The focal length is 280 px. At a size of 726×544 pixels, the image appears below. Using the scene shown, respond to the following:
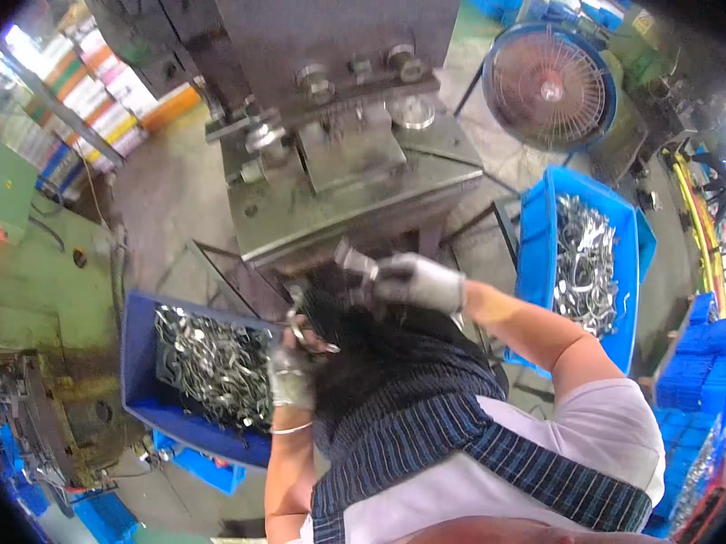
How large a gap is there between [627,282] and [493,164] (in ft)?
3.03

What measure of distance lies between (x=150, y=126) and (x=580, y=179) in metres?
2.03

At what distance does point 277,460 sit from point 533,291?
1.951ft

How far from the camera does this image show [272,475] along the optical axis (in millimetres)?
299

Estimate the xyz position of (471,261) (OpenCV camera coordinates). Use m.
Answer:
(0.493, -0.047, 1.201)

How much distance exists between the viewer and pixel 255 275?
4.105ft

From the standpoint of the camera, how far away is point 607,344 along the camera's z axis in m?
0.52

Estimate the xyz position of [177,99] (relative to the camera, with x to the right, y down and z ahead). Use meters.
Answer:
(-1.185, -1.076, 1.216)

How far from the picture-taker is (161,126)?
1.17m

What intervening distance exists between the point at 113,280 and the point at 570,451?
5.813 ft

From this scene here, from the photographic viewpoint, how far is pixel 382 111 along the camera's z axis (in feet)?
1.22

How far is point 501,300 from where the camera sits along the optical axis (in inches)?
12.47

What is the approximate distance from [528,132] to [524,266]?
50.2cm

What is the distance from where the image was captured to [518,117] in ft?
2.35

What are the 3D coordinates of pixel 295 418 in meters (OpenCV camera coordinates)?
(-0.087, 0.188, 0.315)

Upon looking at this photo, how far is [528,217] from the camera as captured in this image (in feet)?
2.06

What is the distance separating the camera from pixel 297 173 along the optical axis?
0.41 metres
